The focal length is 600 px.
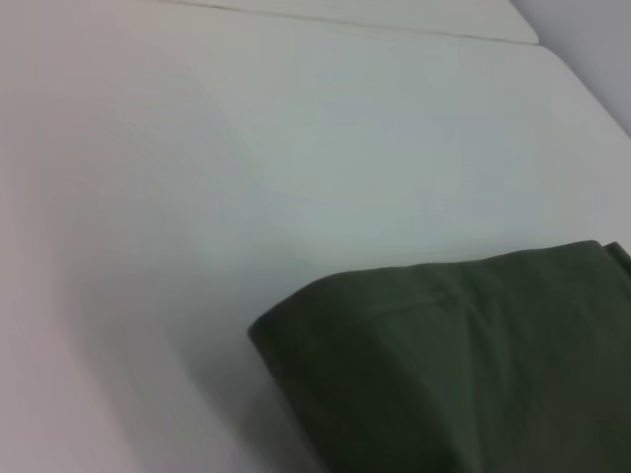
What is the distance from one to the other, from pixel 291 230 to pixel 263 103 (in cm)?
8.4

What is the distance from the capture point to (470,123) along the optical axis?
0.45 meters

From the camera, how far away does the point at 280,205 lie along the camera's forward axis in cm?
28.2

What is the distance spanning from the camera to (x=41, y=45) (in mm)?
260

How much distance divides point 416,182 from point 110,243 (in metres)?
0.20

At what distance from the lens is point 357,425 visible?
215 mm

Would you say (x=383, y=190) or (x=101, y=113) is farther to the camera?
(x=383, y=190)

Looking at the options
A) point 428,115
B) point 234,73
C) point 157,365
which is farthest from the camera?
point 428,115

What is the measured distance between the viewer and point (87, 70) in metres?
0.27

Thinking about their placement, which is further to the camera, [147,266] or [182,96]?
[182,96]

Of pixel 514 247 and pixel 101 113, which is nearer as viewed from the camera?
pixel 101 113

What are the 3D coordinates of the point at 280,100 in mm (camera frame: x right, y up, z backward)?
(-15, 78, -333)

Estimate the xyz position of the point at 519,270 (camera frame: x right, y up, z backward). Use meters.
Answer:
(0.121, -0.018, -0.347)

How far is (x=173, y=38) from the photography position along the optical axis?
1.025ft

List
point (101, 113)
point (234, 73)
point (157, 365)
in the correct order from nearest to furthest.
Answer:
point (157, 365) → point (101, 113) → point (234, 73)

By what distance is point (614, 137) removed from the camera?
1.993 feet

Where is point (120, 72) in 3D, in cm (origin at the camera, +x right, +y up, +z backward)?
(-8.6, 7.7, -27.7)

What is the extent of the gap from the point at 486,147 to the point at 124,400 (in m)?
0.33

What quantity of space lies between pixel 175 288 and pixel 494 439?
15.2 centimetres

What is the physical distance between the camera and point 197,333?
21.6cm

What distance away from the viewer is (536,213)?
1.376ft

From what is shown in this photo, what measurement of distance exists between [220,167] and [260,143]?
3.4cm

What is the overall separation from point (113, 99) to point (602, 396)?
289mm
